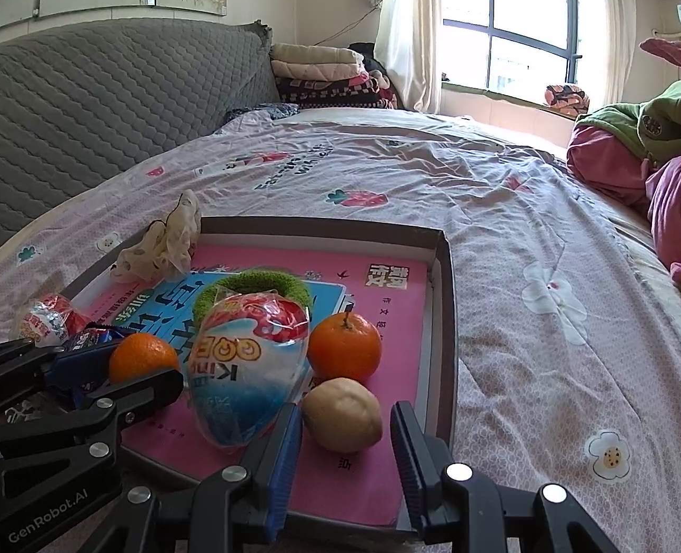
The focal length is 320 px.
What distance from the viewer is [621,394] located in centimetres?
14.3

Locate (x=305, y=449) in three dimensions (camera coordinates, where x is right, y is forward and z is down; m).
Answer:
(-0.016, 0.125, 0.074)

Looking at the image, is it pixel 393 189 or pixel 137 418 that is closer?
pixel 137 418

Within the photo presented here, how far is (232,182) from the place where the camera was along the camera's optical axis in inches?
18.73

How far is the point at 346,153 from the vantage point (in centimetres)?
58.4

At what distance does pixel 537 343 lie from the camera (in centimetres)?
18.3

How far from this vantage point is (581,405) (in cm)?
14.1

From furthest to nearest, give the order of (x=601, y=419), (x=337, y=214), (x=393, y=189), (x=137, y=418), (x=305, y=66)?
(x=305, y=66)
(x=393, y=189)
(x=337, y=214)
(x=601, y=419)
(x=137, y=418)

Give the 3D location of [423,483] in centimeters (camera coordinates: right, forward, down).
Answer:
(2.1, 6.6, 5.1)

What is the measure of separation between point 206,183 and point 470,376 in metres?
0.480

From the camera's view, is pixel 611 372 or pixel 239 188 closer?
pixel 611 372

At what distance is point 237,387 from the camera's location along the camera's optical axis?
0.108m

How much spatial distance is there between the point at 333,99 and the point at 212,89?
2.563 ft

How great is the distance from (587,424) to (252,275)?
0.235 meters

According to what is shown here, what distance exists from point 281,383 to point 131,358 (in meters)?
0.082

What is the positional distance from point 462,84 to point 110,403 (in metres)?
2.977

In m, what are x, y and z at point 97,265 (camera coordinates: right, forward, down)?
(-0.232, 0.247, -0.021)

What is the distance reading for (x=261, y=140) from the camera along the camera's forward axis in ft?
2.298

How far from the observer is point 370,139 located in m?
0.652

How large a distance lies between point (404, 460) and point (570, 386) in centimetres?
14.0

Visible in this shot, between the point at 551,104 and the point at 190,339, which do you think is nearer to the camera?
the point at 190,339

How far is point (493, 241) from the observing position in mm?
310

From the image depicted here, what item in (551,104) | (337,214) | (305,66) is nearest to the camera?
(337,214)
